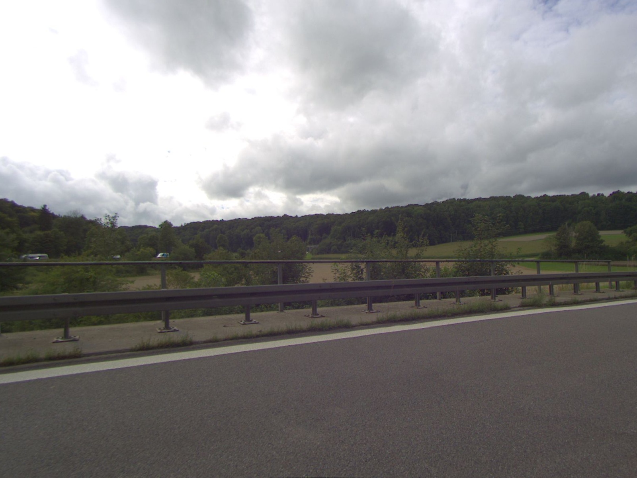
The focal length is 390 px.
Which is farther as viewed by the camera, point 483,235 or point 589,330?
point 483,235

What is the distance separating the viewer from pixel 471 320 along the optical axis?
23.9 feet

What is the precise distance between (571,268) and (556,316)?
7.04 m

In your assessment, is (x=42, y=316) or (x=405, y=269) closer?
(x=42, y=316)

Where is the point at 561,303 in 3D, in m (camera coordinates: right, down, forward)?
(5.97, 1.51, 9.58)

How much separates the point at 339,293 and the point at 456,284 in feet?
10.3

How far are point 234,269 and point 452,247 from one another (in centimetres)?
1121

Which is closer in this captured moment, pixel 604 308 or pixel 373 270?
pixel 604 308

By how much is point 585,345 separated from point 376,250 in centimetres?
861

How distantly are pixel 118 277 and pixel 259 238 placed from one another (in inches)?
852

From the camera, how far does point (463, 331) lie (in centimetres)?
640

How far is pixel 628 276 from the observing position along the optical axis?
525 inches

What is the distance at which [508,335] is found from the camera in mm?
6160

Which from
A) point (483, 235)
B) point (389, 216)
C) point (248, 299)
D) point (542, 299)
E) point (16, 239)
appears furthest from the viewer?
point (16, 239)

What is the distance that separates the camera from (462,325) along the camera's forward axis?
681cm

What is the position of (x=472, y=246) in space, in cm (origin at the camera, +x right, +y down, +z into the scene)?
(594, 27, 1502)

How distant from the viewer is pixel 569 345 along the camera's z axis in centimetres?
578

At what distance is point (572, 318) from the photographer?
759 cm

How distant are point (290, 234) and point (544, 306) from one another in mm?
12106

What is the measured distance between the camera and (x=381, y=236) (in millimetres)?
16955

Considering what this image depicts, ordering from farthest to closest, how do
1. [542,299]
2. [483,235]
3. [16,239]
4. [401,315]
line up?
1. [16,239]
2. [483,235]
3. [542,299]
4. [401,315]

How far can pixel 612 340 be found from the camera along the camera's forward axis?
5.95 meters

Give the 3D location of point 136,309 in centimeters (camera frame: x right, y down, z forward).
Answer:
(-257, 96, 557)
